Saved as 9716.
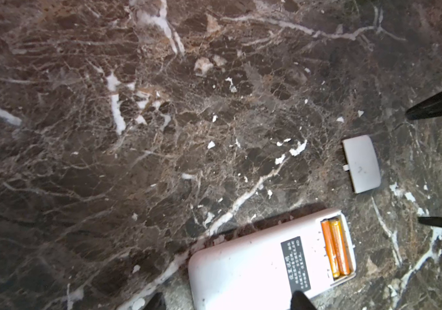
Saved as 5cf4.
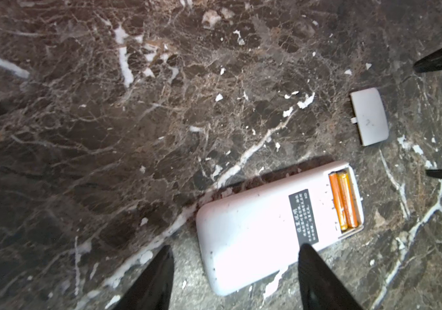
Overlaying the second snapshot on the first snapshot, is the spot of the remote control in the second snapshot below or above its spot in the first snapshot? above
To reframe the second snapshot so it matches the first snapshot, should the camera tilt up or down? up
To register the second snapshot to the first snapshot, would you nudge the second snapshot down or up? down
